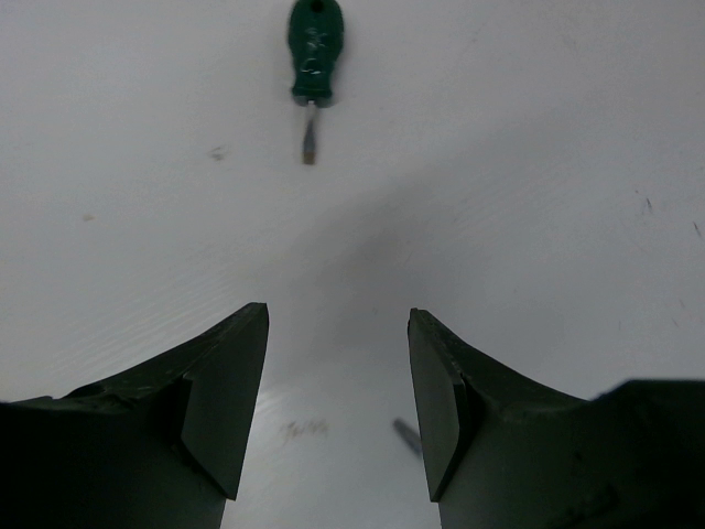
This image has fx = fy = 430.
1. Is the short stubby green screwdriver @ (x=316, y=19) on the left or right of the gripper as seen in the photo? Use a full sentence.
The lateral correction needed for the short stubby green screwdriver @ (x=316, y=19) is to the left.
2. Would the short stubby green screwdriver @ (x=316, y=19) remain out ahead of the end effector after it moves 40 cm forward?
no
